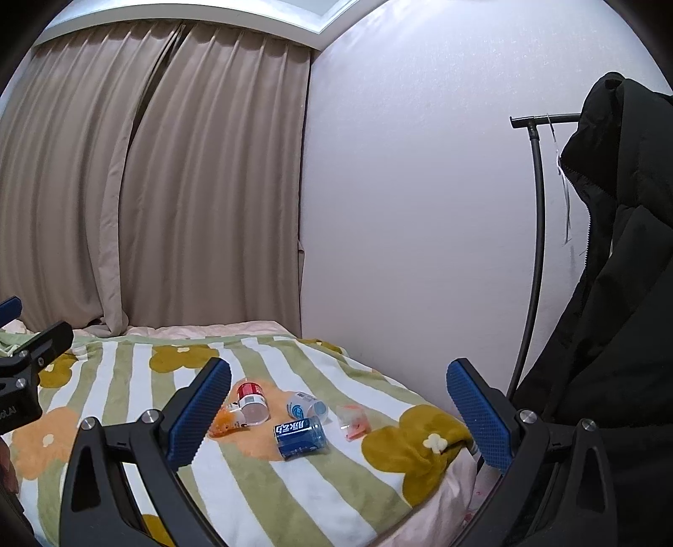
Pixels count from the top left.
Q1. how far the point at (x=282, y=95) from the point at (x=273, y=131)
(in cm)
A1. about 28.1 cm

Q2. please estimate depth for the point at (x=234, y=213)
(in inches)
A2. about 46.8 in

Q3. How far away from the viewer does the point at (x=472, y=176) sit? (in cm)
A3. about 59.2 cm

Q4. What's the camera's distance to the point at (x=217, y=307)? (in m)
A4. about 1.206 m

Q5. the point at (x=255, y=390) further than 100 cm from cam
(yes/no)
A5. no

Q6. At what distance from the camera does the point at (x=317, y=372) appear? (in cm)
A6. about 70.0 cm

